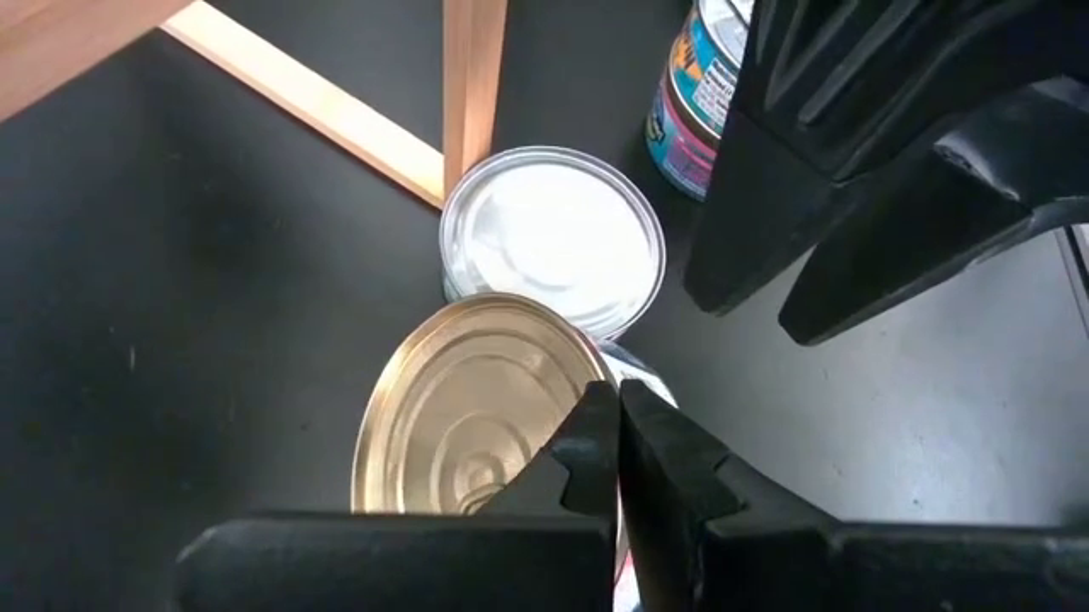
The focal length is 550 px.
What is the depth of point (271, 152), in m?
0.234
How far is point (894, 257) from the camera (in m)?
0.128
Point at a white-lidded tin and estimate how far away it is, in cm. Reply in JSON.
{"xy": [550, 230], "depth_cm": 20.9}
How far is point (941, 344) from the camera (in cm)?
27.2
